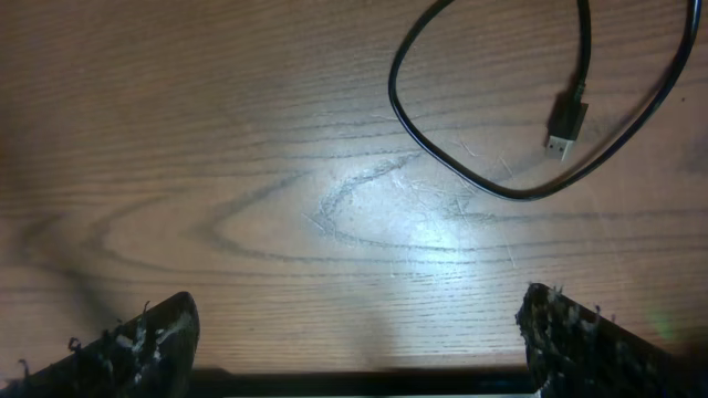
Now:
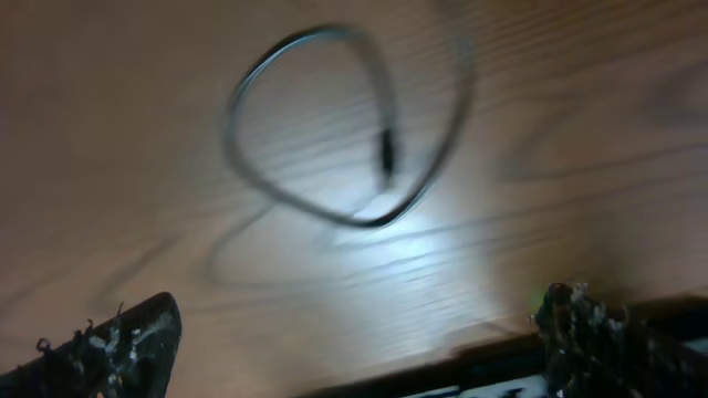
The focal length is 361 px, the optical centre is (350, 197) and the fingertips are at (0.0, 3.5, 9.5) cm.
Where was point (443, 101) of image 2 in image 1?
[651, 63]
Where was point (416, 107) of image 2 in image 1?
[616, 66]
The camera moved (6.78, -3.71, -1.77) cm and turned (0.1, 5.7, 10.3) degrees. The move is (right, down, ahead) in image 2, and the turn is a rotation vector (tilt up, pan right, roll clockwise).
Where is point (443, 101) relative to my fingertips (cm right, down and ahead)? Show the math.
In image 1: (651, 63)
Lens distortion: small
Without the rotation = (651, 63) rotated by (-0.1, -5.7, -10.3) degrees = (569, 28)
Parallax in x = 569 - 443 = 126 px
Pixels from centre = 569 - 350 = 219 px
Depth = (focal length · move right - pixels from centre · move ahead) / parallax = (361 · 6.78 - 219 · (-1.77)) / 126 = (2447.58 - (-387.63)) / 126 = 2835.21 / 126 = 22.5 cm
Right of the camera = (x - centre x) · depth / focal length = (443 - 350) · 22.5 / 361 = 5.8 cm
Down from the camera = (y - centre y) · depth / focal length = (101 - 197) · 22.5 / 361 = -6.0 cm
From the fingertips = (right, down, depth) - fingertips = (5.8, -6.0, 22.5) - (0.0, 3.5, 9.5) = (5.8, -9.5, 13.0) cm
Would closing now pinch that exact spot? no
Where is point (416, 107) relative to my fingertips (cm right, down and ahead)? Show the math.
In image 1: (616, 66)
Lens distortion: small
Without the rotation = (616, 66) rotated by (-0.1, -5.7, -10.3) degrees = (539, 35)
Parallax in x = 539 - 416 = 123 px
Pixels from centre = 539 - 350 = 189 px
Depth = (focal length · move right - pixels from centre · move ahead) / parallax = (361 · 6.78 - 189 · (-1.77)) / 123 = (2447.58 - (-334.53)) / 123 = 2782.11 / 123 = 22.6 cm
Right of the camera = (x - centre x) · depth / focal length = (416 - 350) · 22.6 / 361 = 4.1 cm
Down from the camera = (y - centre y) · depth / focal length = (107 - 197) · 22.6 / 361 = -5.6 cm
From the fingertips = (right, down, depth) - fingertips = (4.1, -5.6, 22.6) - (0.0, 3.5, 9.5) = (4.1, -9.1, 13.1) cm
Would closing now pinch that exact spot? no
